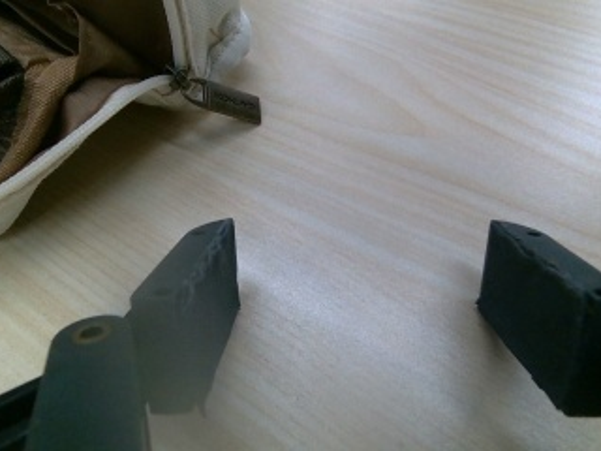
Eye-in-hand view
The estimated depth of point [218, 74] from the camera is 14.7 centimetres.
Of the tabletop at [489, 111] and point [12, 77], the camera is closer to point [12, 77].
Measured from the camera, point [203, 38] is 12.2 centimetres away.
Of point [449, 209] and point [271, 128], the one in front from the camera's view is point [449, 209].
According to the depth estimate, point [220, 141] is 14.2 centimetres from the camera.
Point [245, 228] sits 12.4 centimetres from the camera.
